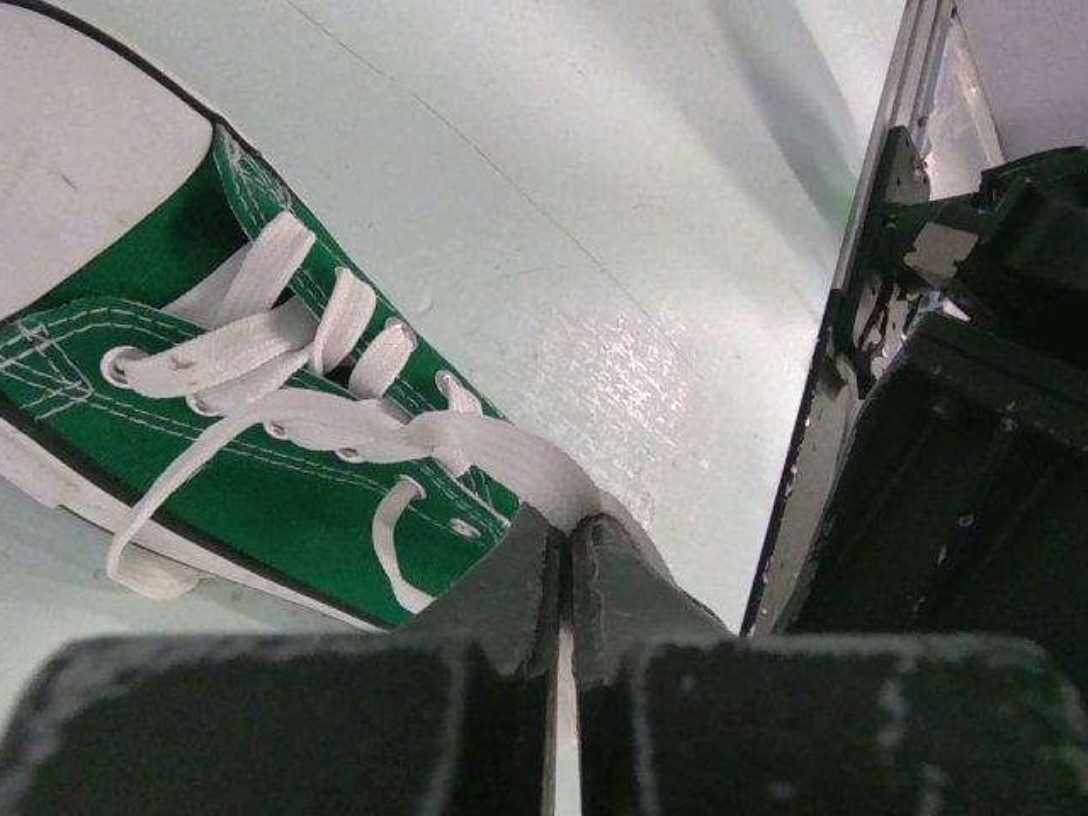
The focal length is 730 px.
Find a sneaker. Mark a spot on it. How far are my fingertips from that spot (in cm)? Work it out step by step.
Where the fingertips would meet: pixel (567, 497), depth ≈ 14.9 cm
Sneaker: pixel (121, 313), depth ≈ 14.8 cm
Ahead = object depth - fingertip depth = 14.8 - 14.9 = -0.1 cm
Right of the fingertips ≈ -9.1 cm
Down from the fingertips ≈ -3.7 cm
Straight-line distance = sqrt(ahead^2 + right^2 + down^2) = sqrt((-0.1)^2 + (-9.1)^2 + (-3.7)^2) = 9.8 cm
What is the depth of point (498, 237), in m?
0.276
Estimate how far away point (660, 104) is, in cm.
35.0
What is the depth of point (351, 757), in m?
0.031
